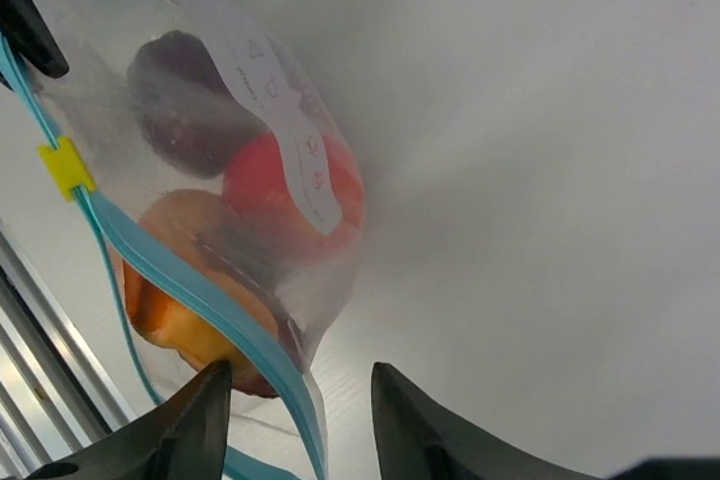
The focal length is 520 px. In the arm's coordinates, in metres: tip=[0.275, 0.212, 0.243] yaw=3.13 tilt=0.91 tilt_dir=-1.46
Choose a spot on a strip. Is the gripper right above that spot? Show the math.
Strip: at (238, 323)
Where the gripper would land: (299, 372)
Error right in the image ≈ -0.015 m
Error up in the image ≈ 0.015 m
Image right, in the arm's axes = (cos(yaw), sin(yaw)) = (cos(3.13), sin(3.13)) = (-1.000, 0.012)
Image up, in the arm's axes = (-sin(yaw), cos(yaw)) = (-0.012, -1.000)
Move = error right × image right + error up × image up = -0.015 × (-1.000, 0.012) + 0.015 × (-0.012, -1.000) = (0.015, -0.015) m
Target = tip + move = (0.275, 0.212) + (0.015, -0.015) = (0.290, 0.197) m
Distance to move = √(0.015² + (-0.015)²) = 0.021 m
Lined up (within 0.02 m)? 0.021 ≥ 0.02, so no
